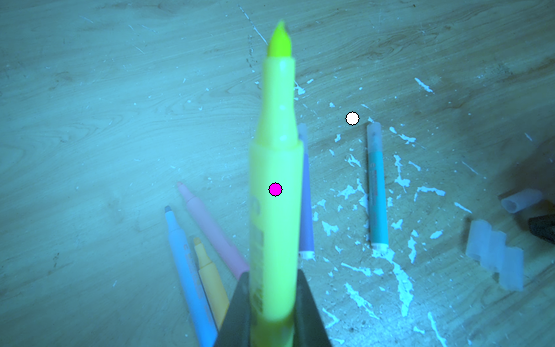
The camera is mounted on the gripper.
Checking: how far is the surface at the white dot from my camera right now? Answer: Approx. 11.0 inches.
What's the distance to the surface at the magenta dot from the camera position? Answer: Approx. 2.4 inches.
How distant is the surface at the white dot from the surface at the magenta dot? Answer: Approx. 9.8 inches.
